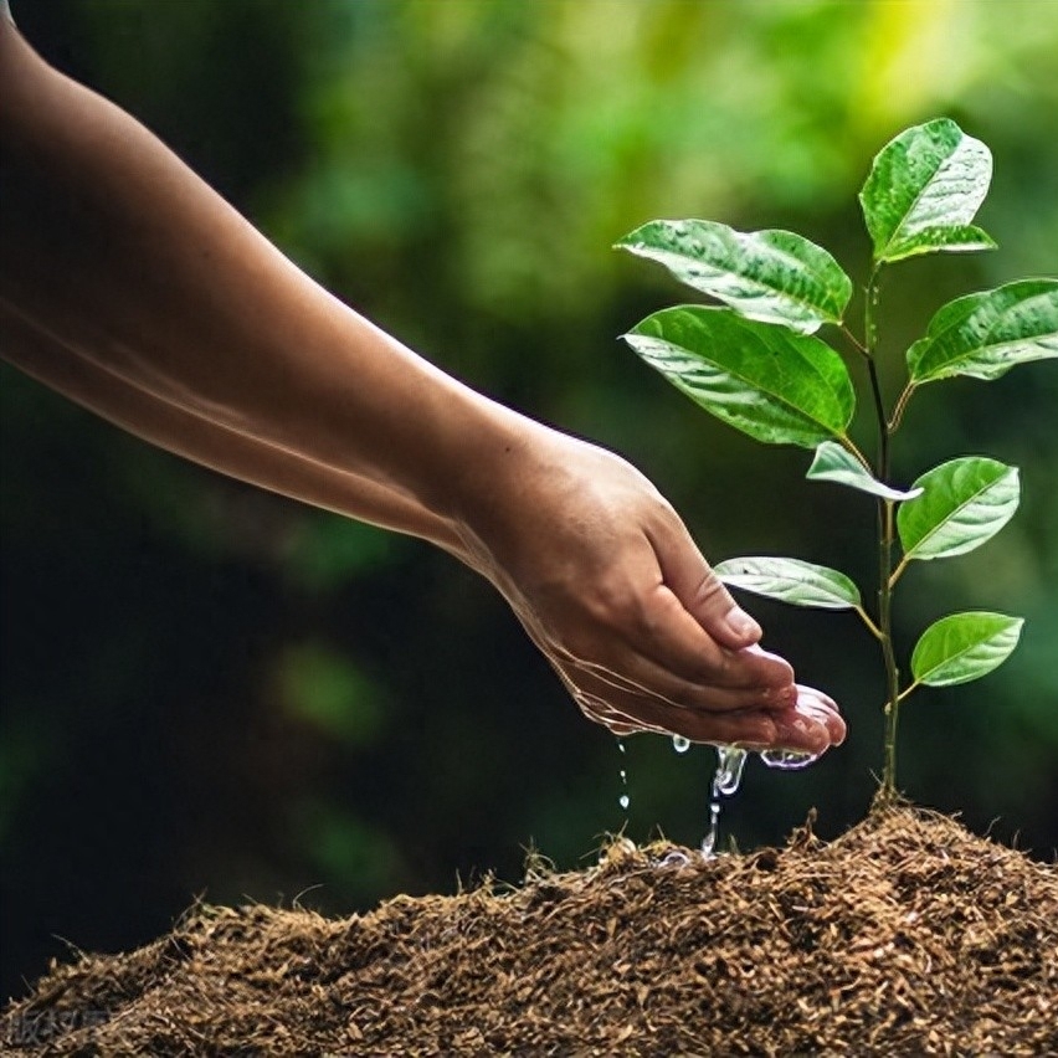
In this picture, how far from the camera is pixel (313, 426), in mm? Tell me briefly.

Close to 806mm.

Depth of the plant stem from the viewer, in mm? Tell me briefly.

887mm from the camera.

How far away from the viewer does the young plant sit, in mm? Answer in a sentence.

The depth is 872mm.

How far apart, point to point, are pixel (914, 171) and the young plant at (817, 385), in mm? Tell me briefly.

Just about 83mm.

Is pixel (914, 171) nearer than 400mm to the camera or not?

no

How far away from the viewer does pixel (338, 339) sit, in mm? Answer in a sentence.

It's 798mm away.

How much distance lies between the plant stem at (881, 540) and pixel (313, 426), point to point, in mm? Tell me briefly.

Close to 207mm.

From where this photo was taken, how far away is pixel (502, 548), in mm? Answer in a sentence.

I'd estimate 840mm.

